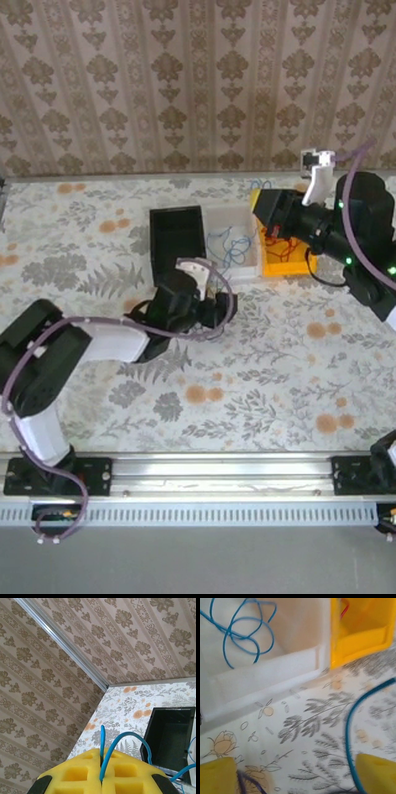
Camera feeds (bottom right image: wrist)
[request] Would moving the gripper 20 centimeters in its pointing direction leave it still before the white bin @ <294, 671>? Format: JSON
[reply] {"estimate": false}
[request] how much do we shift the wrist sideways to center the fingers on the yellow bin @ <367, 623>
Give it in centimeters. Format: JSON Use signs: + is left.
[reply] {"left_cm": -10.0}
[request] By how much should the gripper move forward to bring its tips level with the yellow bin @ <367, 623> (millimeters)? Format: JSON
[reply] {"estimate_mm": 200}
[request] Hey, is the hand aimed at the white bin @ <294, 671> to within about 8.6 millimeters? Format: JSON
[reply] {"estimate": false}
